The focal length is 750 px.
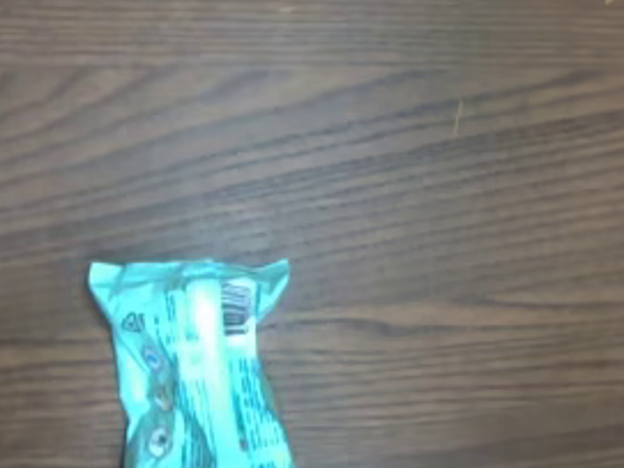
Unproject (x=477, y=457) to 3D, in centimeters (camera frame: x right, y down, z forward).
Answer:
(8.2, 11.0, 36.5)

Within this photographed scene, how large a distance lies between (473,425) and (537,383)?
41mm

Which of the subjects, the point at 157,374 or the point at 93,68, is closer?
the point at 157,374

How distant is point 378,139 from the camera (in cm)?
37.7

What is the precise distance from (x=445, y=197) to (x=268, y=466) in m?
0.16

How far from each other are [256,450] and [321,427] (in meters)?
0.05

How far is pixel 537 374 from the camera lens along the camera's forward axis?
0.38m

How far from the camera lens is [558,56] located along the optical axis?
40.6cm

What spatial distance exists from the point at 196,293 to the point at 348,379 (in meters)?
0.09

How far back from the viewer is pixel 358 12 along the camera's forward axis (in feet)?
1.26

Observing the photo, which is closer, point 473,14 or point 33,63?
point 33,63

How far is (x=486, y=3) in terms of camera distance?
0.40m

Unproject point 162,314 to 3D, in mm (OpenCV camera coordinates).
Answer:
(-62, 34, 318)

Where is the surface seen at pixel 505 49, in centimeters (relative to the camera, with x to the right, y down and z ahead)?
(10.5, -9.9, 39.9)

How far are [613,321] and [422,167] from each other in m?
0.13

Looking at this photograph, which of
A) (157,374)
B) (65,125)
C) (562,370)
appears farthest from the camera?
(562,370)

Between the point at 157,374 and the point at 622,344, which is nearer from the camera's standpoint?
the point at 157,374

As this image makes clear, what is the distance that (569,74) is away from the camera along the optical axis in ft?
1.33

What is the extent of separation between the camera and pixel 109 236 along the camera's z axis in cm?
34.4

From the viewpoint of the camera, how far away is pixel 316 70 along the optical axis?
14.77 inches

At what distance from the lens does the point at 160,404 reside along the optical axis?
31.6cm

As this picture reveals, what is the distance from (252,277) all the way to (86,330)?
0.253 ft

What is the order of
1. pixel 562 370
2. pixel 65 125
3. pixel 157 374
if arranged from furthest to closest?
1. pixel 562 370
2. pixel 65 125
3. pixel 157 374
